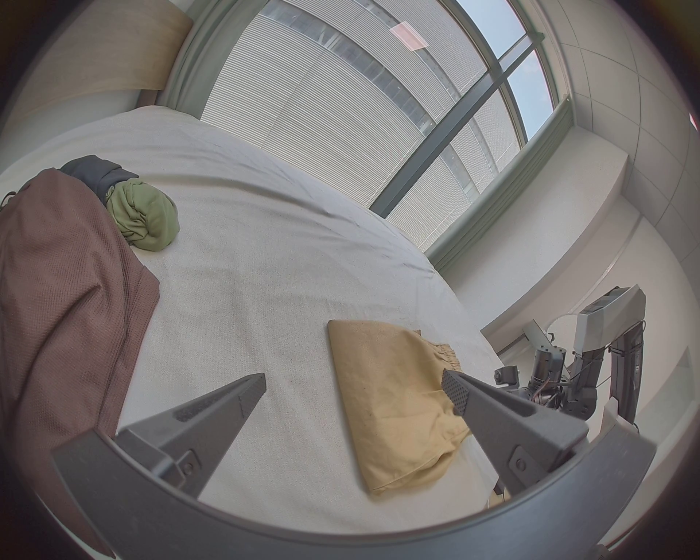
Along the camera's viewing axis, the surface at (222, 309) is 0.200 meters out.
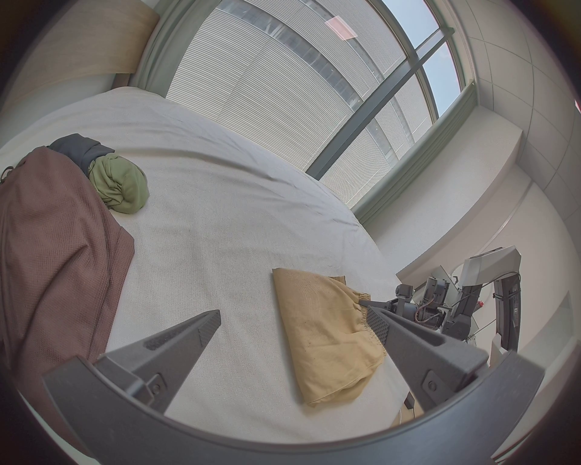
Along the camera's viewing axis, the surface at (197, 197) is 0.305 meters out.
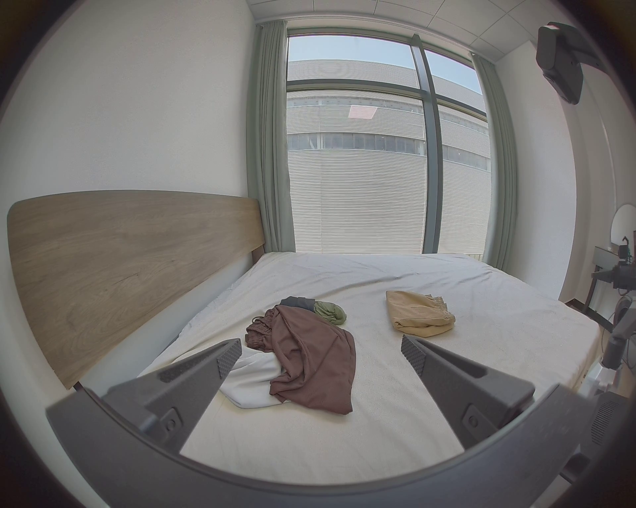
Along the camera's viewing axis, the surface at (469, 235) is 1.455 meters out.
